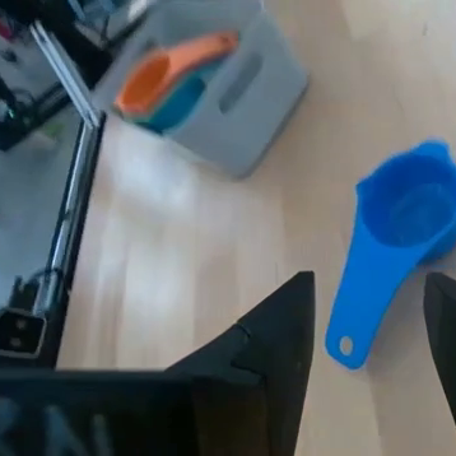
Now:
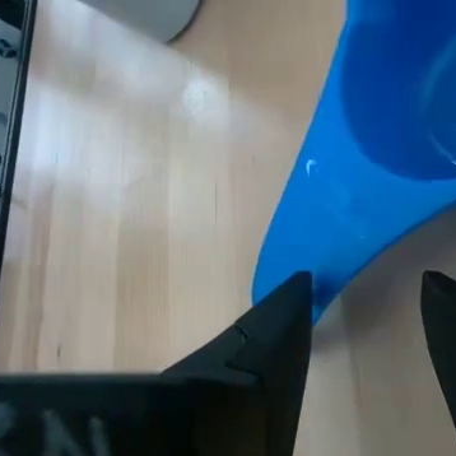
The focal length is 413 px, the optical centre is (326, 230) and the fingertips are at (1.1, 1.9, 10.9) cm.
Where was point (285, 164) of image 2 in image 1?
[334, 251]
